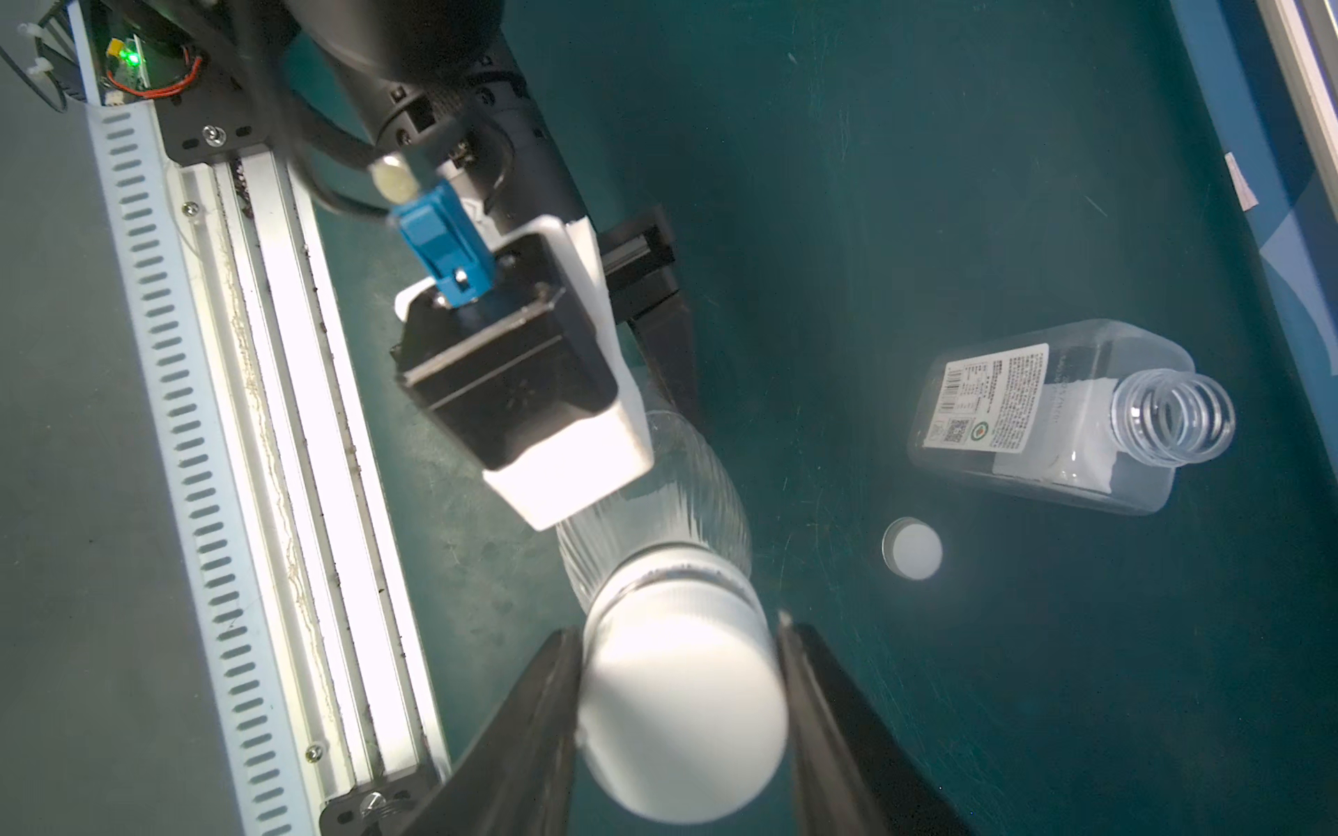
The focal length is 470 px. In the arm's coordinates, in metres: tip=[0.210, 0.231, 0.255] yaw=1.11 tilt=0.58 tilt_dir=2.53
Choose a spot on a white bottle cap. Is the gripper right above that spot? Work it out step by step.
White bottle cap: at (679, 695)
Where the gripper would land: (695, 662)
Gap right in the image ≈ -0.004 m
Gap up in the image ≈ -0.001 m
Image right, in the arm's axes = (cos(yaw), sin(yaw)) = (cos(1.11), sin(1.11)) = (0.445, 0.896)
Image up, in the arm's axes = (-sin(yaw), cos(yaw)) = (-0.896, 0.445)
Move = gap right × image right + gap up × image up = -0.004 × (0.445, 0.896) + (-0.001) × (-0.896, 0.445) = (-0.001, -0.004) m
Target = tip + move = (0.210, 0.231) + (-0.001, -0.004) = (0.209, 0.227) m
Distance to move = √((-0.001)² + (-0.004)²) = 0.004 m
Lined up (within 0.02 m)? 0.004 < 0.02, so yes
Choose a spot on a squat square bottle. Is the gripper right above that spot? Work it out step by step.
Squat square bottle: at (1049, 421)
Where the gripper would land: (695, 662)
Gap right in the image ≈ 0.199 m
Gap up in the image ≈ 0.054 m
Image right, in the arm's axes = (cos(yaw), sin(yaw)) = (cos(1.11), sin(1.11)) = (0.445, 0.896)
Image up, in the arm's axes = (-sin(yaw), cos(yaw)) = (-0.896, 0.445)
Move = gap right × image right + gap up × image up = 0.199 × (0.445, 0.896) + 0.054 × (-0.896, 0.445) = (0.040, 0.202) m
Target = tip + move = (0.210, 0.231) + (0.040, 0.202) = (0.250, 0.433) m
Distance to move = √(0.040² + 0.202²) = 0.206 m
Lined up (within 0.02 m)? 0.206 ≥ 0.02, so no
